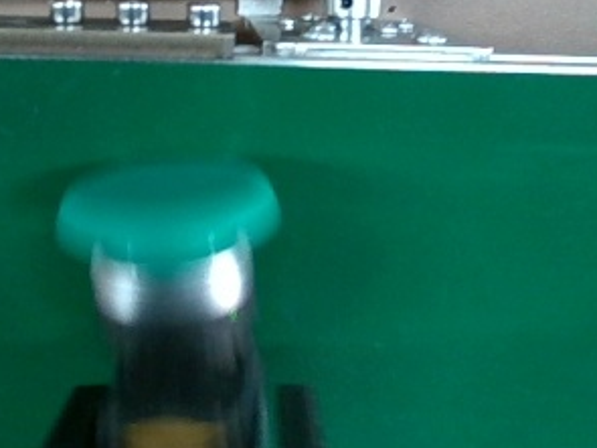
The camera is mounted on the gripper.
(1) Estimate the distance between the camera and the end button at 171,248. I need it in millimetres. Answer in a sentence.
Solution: Seen from the camera, the end button at 171,248 lies at a depth of 138 mm.
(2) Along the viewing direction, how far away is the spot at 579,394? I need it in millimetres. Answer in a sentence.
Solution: The estimated depth of the spot at 579,394 from the camera is 196 mm.
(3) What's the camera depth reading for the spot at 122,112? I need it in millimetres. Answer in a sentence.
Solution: The camera sees the spot at 122,112 at a depth of 157 mm.
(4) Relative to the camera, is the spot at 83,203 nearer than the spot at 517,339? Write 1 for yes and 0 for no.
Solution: 1
